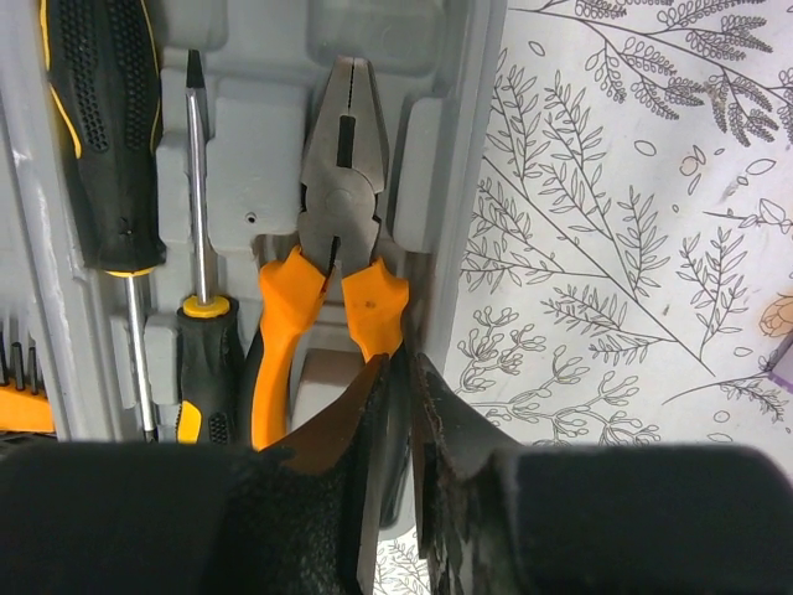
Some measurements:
**Question:** From the wrist camera, does the black-and-yellow screwdriver located at 100,56 show up left or right of the gripper?
A) left B) right
**Answer:** A

**Question:** From the wrist camera, does the orange-and-black pliers show up left or right of the gripper?
A) right B) left
**Answer:** B

**Question:** From the wrist camera, does the tool case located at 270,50 show up left or right of the gripper?
A) left B) right
**Answer:** A

**Question:** Advance the TCP 3 cm along its approach direction: would it remain short of the tool case?
A) Yes B) No
**Answer:** A

